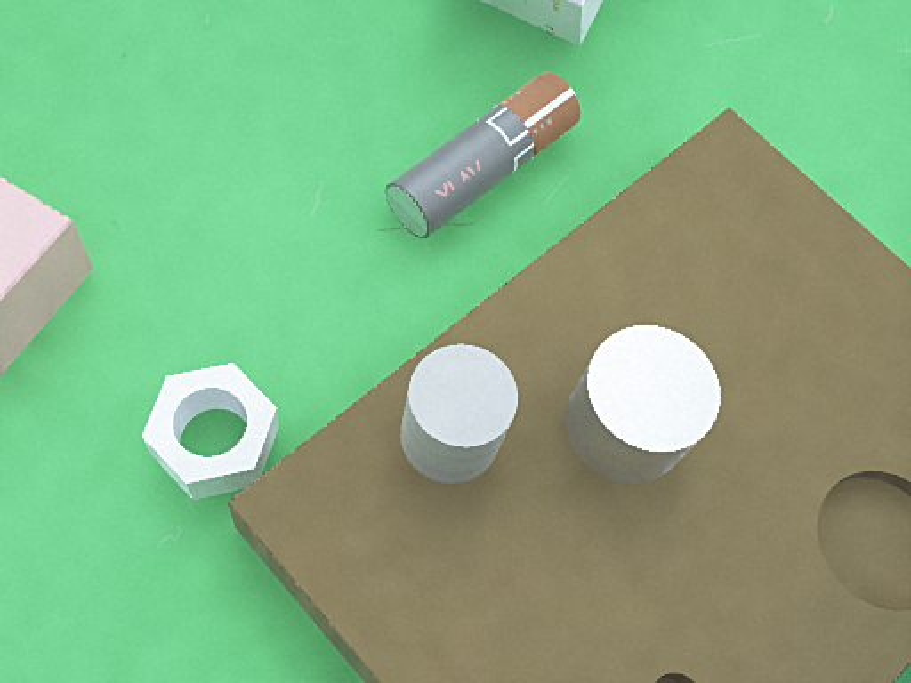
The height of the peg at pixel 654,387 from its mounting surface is 2.8 cm.
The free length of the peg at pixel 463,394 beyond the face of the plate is 3.1 cm.
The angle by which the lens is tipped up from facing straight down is 25°.
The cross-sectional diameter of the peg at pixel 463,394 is 2.7 cm.
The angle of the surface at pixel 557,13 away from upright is 27°.
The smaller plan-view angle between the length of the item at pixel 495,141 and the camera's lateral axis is 43°.
